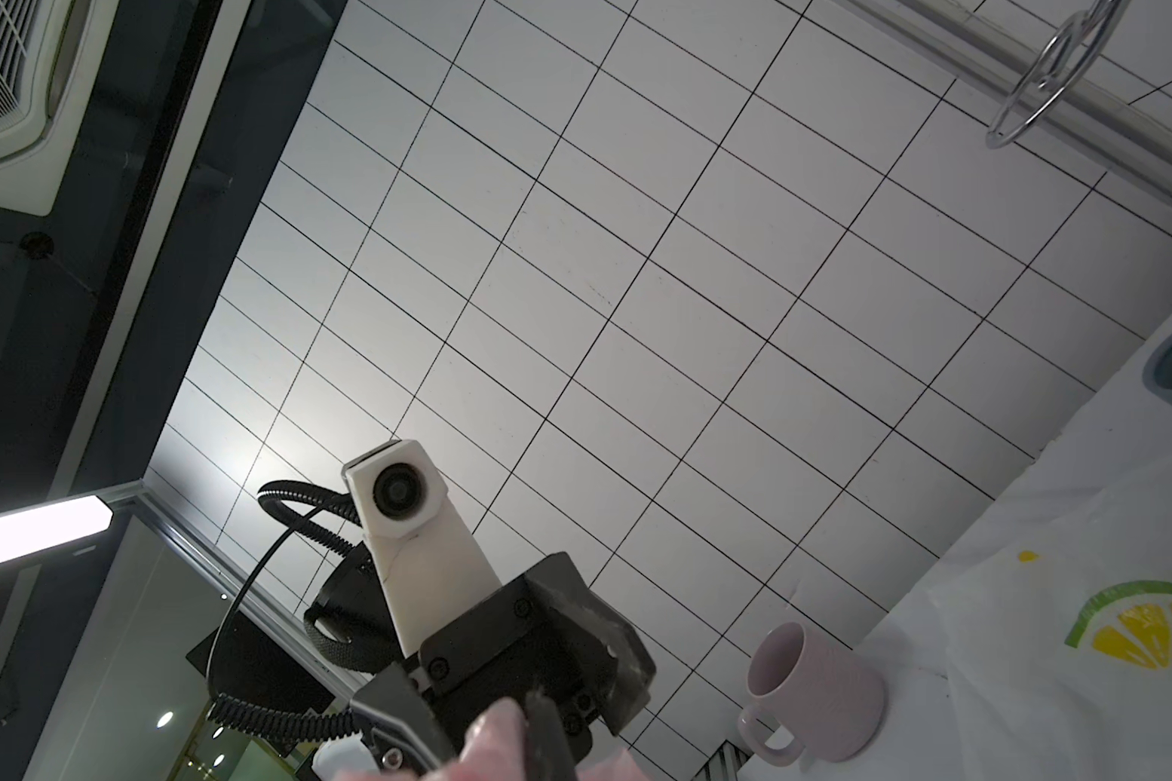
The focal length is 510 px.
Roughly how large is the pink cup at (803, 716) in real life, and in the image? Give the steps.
Physical span ≈ 14.5 cm
Edge pixels: (783, 765), (836, 641)
Apparent span = √((836 - 783)² + (765 - 641)²) = 135 px
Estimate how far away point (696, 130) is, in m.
0.592
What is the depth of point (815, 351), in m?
0.592
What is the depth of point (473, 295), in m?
0.664
